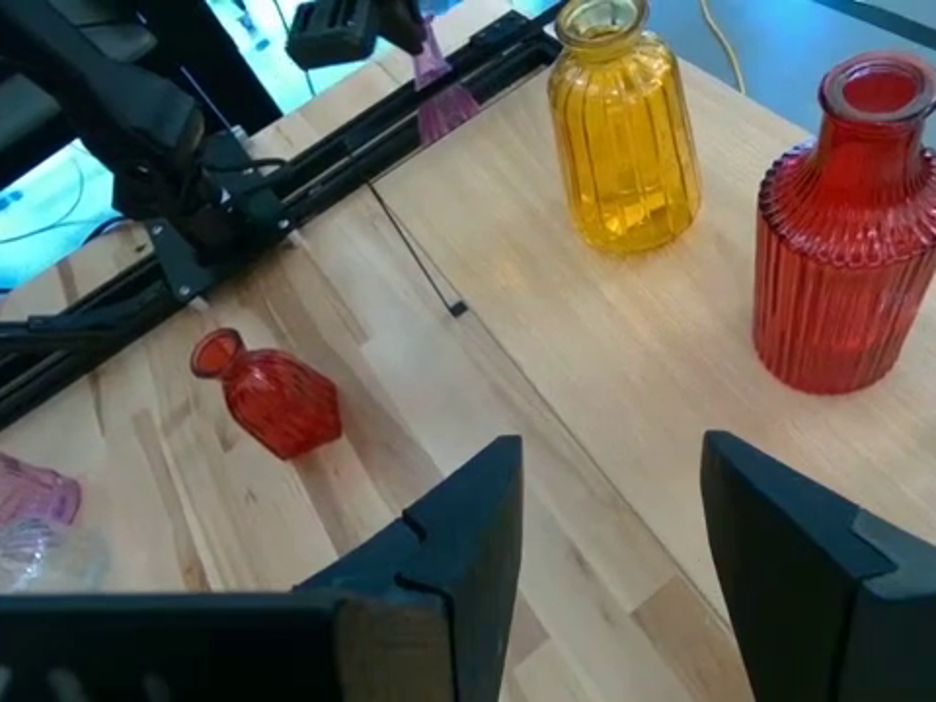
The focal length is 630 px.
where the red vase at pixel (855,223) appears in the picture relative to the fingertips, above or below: Above.
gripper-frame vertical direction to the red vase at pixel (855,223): Up.
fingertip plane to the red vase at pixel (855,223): 0.095 m.
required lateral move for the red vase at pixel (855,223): Right.
